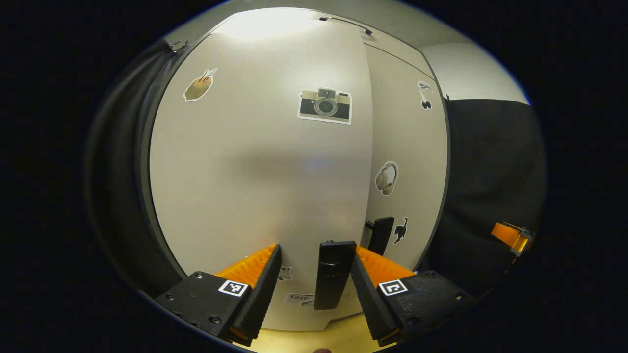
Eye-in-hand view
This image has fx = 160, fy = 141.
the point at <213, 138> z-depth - 11.3 cm
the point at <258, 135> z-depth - 11.9 cm
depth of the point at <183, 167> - 11.1 cm
